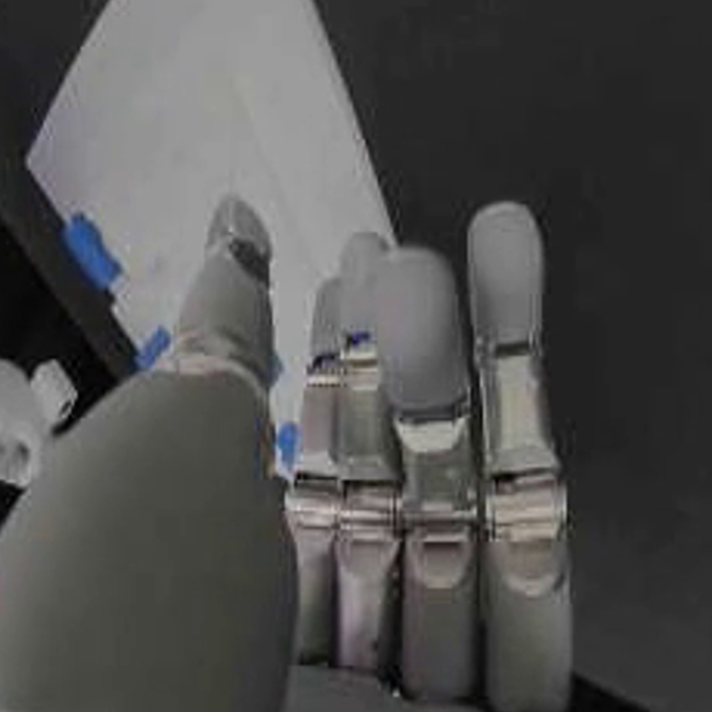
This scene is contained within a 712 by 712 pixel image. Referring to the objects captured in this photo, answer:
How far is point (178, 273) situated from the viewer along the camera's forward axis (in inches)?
11.99

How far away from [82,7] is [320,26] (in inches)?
6.26

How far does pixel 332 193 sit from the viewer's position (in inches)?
7.57

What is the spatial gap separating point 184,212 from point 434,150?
172 mm

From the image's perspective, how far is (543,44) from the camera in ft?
0.367

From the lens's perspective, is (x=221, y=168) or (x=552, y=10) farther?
(x=221, y=168)

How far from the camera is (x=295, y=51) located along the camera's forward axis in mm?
155

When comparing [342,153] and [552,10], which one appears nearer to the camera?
[552,10]

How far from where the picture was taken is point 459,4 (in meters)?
0.117

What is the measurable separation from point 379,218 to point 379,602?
0.451 ft

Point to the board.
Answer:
(208, 112)

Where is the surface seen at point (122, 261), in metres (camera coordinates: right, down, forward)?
(-0.202, -0.072, 0.332)

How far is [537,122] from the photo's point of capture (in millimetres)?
128

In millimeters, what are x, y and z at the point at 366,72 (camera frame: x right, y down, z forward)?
(7, -84, 148)

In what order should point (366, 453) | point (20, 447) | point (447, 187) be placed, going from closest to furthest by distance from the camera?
point (366, 453), point (447, 187), point (20, 447)

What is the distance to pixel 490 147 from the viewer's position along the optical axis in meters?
0.143

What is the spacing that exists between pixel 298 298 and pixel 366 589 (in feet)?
0.586

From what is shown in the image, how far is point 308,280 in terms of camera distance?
0.235 meters
